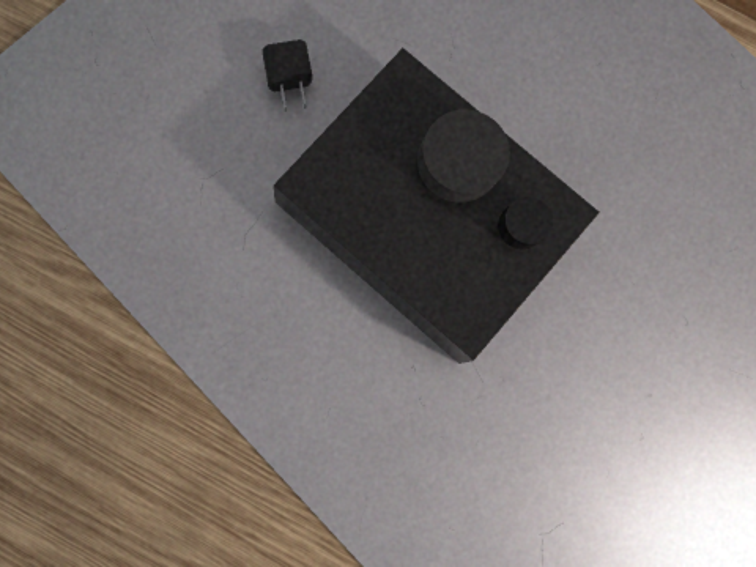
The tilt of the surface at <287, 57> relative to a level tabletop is 0°.
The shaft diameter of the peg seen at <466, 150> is 5.0 cm.
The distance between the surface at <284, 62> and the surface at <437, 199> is 13.5 cm.
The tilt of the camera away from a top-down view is 11°.
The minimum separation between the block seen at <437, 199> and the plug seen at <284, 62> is 2.6 cm.
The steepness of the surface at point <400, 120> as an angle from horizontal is 0°.
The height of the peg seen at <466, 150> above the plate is 2.0 cm.
